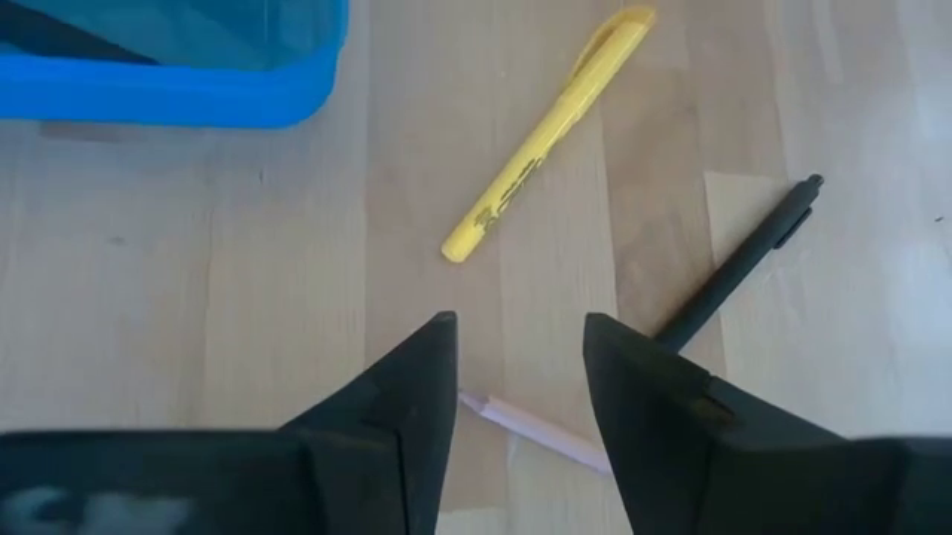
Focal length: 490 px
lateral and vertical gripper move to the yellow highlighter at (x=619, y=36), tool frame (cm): 4.8 right; 7.6 up
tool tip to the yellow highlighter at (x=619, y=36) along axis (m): 0.119
